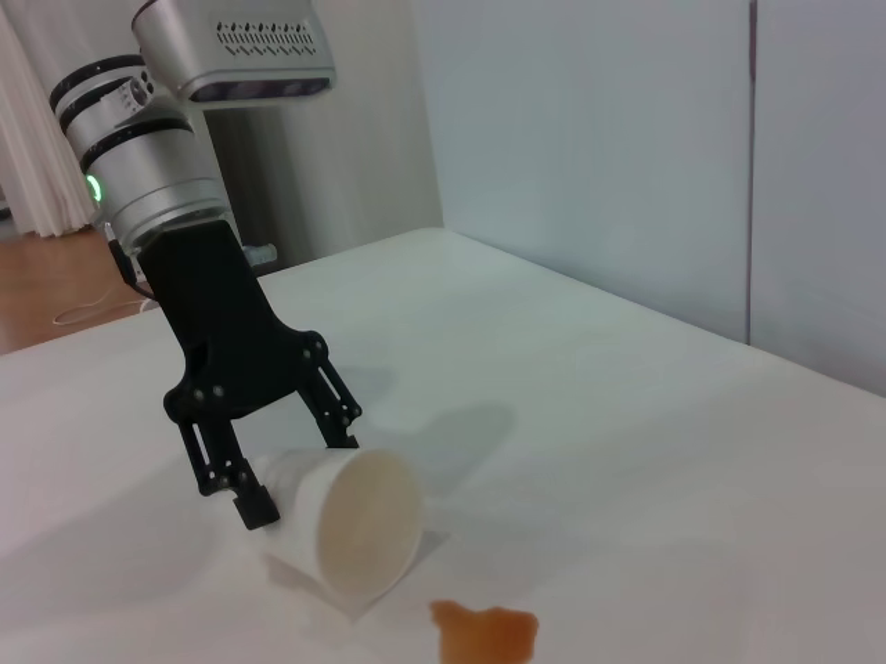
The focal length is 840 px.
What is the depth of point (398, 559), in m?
0.416
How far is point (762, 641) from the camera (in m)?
0.363
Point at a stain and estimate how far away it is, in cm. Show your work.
Pixel: (483, 632)
Edges: (439, 632), (536, 632)
Size in pixels = 536 - 439 = 97 px
Real size ~ 4.5 cm
Depth = focal length * real size / size in pixels = 840 * 4.5 / 97 = 39.0 cm
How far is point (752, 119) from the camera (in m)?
0.553
